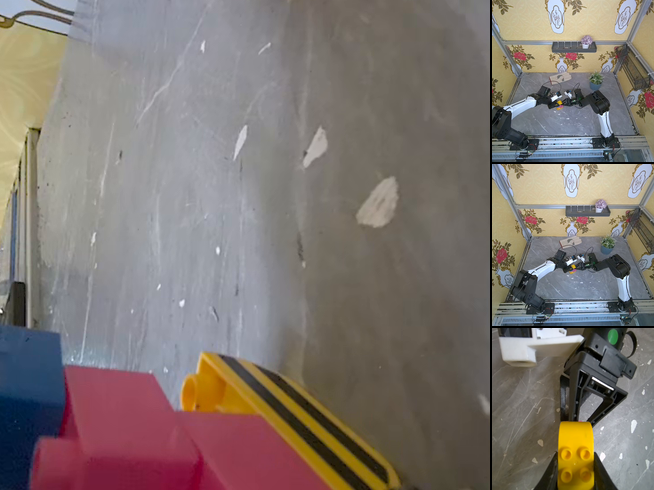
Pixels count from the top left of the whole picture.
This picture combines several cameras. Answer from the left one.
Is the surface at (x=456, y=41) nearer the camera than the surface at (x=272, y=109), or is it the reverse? the surface at (x=456, y=41)
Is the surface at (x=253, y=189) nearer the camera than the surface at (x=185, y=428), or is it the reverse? the surface at (x=185, y=428)
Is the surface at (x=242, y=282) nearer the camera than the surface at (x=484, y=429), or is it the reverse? the surface at (x=484, y=429)
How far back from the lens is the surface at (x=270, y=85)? 19.0cm
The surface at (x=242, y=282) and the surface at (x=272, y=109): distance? 5.1cm
